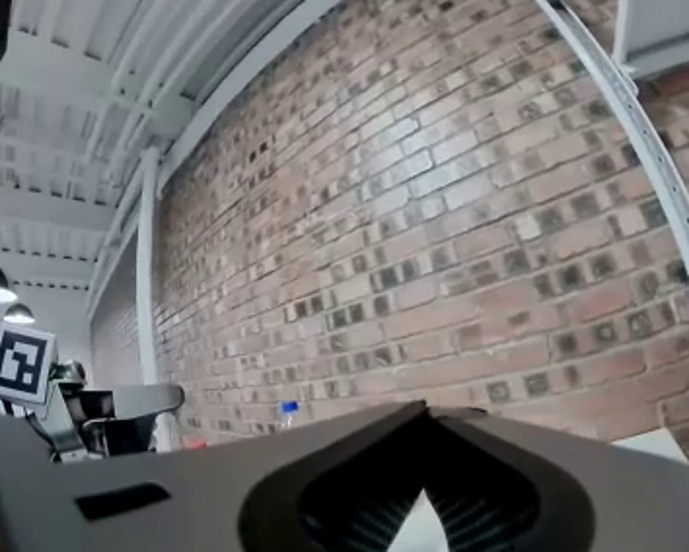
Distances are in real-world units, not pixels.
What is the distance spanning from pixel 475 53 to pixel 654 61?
0.426m

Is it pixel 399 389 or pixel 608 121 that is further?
pixel 399 389

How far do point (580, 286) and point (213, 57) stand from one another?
2431mm

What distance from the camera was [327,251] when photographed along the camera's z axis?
33.59 inches

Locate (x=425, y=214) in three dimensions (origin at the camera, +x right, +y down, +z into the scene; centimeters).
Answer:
(18.2, -14.2, 65.0)

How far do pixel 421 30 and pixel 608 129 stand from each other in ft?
2.027

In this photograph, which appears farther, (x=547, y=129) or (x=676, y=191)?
(x=547, y=129)

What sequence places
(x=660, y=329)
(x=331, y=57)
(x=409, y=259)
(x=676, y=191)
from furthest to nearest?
(x=331, y=57) > (x=409, y=259) > (x=660, y=329) > (x=676, y=191)

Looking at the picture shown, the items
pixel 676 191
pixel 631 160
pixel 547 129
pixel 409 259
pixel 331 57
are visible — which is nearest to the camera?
pixel 676 191

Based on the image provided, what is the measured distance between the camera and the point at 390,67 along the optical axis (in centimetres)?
75.1

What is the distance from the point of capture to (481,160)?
562 mm

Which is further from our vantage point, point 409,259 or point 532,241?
point 409,259

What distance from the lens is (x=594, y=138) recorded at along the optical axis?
1.313 ft

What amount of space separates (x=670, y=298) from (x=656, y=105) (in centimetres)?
38.8

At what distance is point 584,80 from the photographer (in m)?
0.404

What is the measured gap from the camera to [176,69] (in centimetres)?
175.0

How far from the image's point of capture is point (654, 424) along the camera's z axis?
310mm

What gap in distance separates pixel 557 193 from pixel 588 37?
0.348 m

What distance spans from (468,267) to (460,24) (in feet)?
2.236

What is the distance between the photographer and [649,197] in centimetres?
33.5

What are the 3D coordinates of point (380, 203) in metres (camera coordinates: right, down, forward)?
(0.088, -0.187, 0.738)

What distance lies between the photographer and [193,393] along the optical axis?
1484 millimetres

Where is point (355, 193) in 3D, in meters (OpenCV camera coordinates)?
(0.024, -0.227, 0.798)
